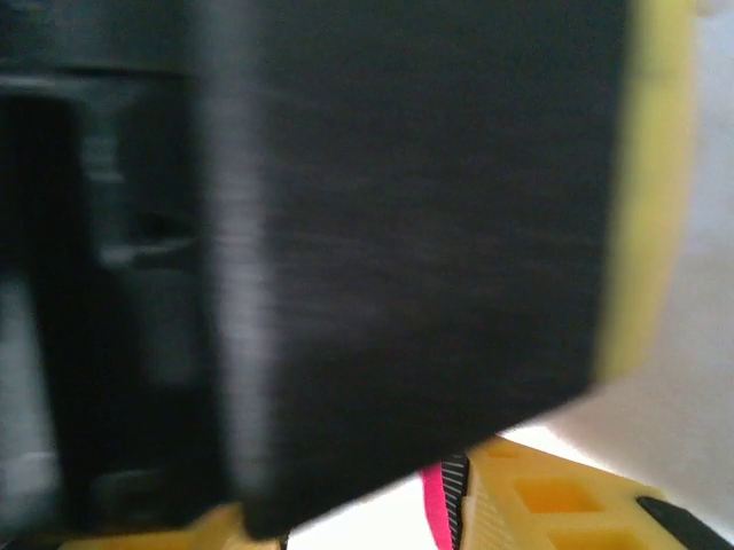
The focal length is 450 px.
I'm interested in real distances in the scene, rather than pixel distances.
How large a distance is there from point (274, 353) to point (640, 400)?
3.73 inches

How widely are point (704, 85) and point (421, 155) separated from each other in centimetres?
8.8

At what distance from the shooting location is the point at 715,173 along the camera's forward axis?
0.088m

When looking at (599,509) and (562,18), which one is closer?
(562,18)

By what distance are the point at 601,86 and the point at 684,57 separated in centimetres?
7.7

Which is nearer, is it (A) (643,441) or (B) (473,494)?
(B) (473,494)

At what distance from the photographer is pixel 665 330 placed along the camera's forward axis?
9.5 cm

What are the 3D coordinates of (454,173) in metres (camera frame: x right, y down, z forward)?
(0.007, -0.008, 0.034)

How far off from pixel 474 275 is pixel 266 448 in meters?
0.022

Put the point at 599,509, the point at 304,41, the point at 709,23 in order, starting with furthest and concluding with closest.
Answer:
the point at 709,23
the point at 599,509
the point at 304,41

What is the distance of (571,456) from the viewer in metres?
0.108

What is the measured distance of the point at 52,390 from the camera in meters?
0.038

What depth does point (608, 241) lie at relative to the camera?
0.124 ft

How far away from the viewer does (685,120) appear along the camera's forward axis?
90mm

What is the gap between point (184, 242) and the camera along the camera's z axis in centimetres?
3.7

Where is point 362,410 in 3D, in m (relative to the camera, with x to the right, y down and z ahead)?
(0.000, 0.011, 0.037)

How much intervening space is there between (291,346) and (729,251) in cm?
9.4

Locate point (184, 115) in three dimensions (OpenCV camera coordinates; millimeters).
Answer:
(-14, -12, 34)

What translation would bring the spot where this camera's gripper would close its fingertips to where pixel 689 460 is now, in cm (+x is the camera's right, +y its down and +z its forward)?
(6.7, 0.3, 0.0)

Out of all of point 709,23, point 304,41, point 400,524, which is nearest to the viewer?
point 304,41

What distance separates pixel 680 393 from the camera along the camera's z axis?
0.094 m

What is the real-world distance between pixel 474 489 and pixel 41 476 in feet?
0.197

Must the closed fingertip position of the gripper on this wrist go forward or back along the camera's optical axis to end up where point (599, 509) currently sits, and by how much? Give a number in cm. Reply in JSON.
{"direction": "back", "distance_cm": 3.2}

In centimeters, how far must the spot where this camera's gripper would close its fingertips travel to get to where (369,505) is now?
6.6

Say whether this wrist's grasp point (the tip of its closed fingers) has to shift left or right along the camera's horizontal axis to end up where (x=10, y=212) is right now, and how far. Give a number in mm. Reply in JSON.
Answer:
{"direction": "left", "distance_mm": 27}

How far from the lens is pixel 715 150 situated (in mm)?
88

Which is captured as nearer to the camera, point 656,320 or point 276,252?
point 276,252
